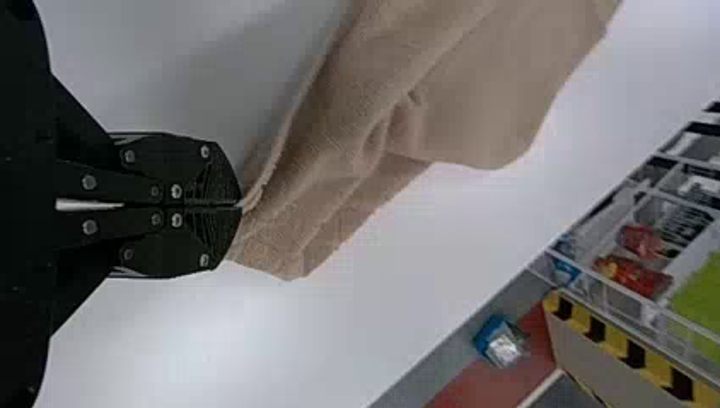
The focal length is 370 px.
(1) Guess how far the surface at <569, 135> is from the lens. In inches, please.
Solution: 16.7
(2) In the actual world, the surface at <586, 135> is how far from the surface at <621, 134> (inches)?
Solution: 3.0
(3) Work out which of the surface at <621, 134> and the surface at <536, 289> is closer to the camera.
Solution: surface at <621, 134>
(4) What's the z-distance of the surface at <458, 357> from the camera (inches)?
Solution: 76.7
